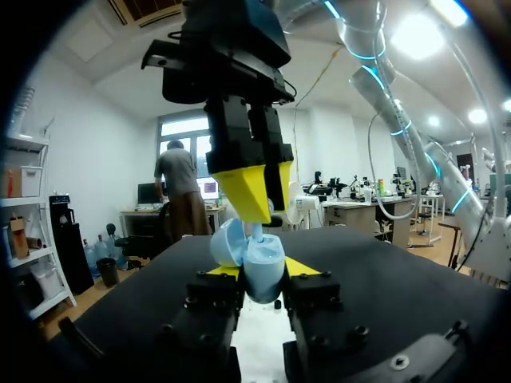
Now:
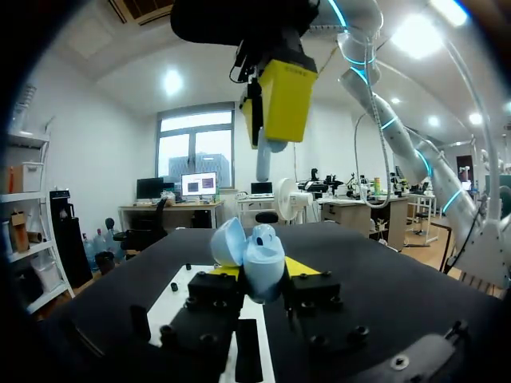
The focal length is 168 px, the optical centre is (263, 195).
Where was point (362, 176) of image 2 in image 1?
[364, 178]
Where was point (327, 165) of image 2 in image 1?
[330, 168]
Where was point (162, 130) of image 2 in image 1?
[163, 134]
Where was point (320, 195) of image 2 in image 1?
[324, 198]
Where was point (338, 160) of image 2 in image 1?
[341, 163]
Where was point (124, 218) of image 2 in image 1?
[125, 223]
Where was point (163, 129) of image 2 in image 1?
[163, 133]
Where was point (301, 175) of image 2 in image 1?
[304, 179]
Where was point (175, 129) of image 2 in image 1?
[176, 133]
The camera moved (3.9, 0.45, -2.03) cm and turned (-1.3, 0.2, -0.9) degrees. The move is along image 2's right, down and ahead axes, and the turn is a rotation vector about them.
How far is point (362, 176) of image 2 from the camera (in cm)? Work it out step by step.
In image 1: (364, 178)
Lens distortion: too large to triangulate
Estimated depth ≈ 222.3 cm
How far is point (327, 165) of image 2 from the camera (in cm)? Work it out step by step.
In image 1: (330, 168)
Lens distortion: too large to triangulate
Estimated depth ≈ 274.9 cm
